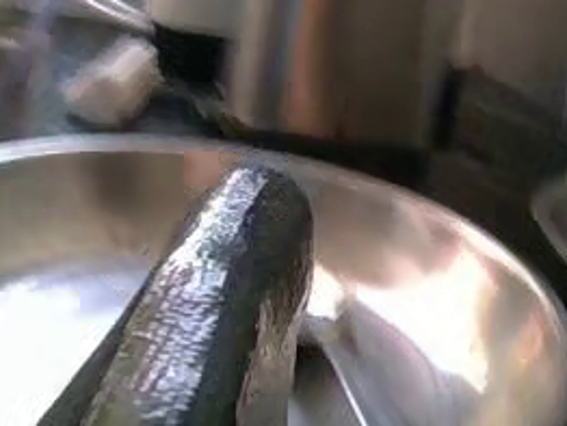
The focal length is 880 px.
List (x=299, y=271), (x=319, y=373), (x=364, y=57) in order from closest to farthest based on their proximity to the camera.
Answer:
(x=299, y=271) < (x=319, y=373) < (x=364, y=57)

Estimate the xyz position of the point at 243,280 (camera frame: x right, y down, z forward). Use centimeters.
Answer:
(-0.3, 0.6, 7.3)

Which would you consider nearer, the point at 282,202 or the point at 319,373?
the point at 282,202

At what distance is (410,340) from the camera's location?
265 millimetres

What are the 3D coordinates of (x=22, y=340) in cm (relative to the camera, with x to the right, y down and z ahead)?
(-7.0, 3.5, 24.2)

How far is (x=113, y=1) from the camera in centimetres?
57.1

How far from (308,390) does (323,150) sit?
0.211m

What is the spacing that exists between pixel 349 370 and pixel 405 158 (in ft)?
0.736

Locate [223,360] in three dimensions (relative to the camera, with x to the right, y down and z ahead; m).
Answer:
(-0.004, 0.011, 0.065)

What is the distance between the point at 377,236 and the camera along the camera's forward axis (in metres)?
0.292

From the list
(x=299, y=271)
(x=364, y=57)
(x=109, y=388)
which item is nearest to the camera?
(x=109, y=388)

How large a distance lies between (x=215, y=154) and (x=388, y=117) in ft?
0.526

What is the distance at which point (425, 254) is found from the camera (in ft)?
0.934

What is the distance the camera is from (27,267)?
26.8cm

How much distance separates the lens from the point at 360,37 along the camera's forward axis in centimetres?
42.3

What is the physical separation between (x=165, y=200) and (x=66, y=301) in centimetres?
5.3

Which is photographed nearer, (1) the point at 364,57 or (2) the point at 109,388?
(2) the point at 109,388

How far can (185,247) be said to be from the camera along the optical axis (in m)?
0.077

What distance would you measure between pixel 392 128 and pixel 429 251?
0.171m

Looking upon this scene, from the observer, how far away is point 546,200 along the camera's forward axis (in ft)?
1.096

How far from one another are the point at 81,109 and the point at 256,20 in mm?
98

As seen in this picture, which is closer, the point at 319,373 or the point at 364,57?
the point at 319,373

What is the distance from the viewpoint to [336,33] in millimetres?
420
